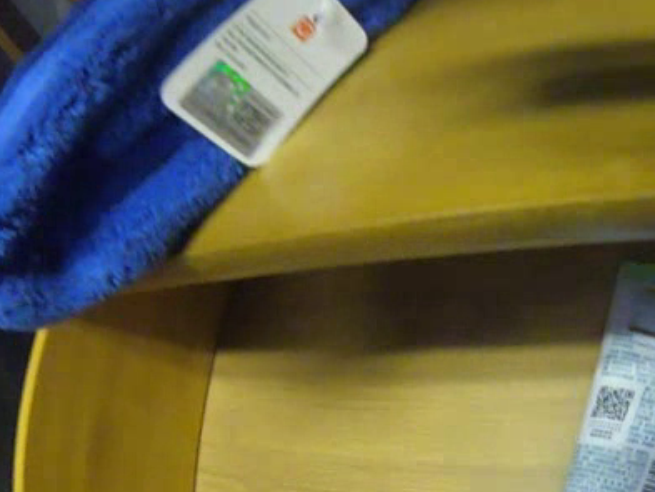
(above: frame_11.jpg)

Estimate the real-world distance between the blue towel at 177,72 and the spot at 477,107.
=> 2.8 inches or so.
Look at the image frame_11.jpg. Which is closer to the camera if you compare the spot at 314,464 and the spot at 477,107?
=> The nearer one is the spot at 477,107.
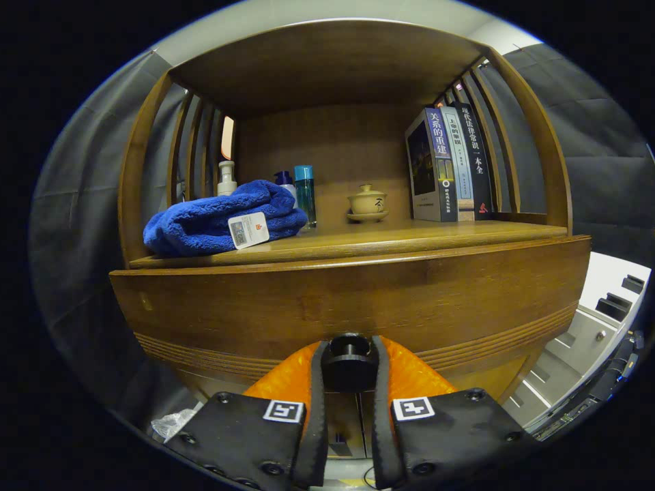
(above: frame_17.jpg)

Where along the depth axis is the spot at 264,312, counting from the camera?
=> It's 6.3 inches away.
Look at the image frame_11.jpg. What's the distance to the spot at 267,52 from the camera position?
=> It's roughly 5.1 inches from the lens.
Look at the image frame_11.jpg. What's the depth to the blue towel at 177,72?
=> Somewhere near 4.7 inches.
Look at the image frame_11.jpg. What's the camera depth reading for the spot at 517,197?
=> Somewhere near 3.5 inches.
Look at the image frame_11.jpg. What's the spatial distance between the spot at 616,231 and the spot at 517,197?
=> I get 0.7 inches.
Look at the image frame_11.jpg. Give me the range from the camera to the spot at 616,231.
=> About 3.2 inches.
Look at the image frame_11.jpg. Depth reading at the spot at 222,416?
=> I'd estimate 10.9 inches.
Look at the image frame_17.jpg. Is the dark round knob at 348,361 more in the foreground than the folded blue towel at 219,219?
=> Yes
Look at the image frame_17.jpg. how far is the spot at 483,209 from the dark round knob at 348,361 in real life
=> They're about 14.3 inches apart.
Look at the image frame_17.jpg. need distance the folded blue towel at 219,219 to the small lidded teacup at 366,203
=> approx 11.9 inches
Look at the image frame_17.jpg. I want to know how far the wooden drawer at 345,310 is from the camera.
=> Depth: 6.0 inches.
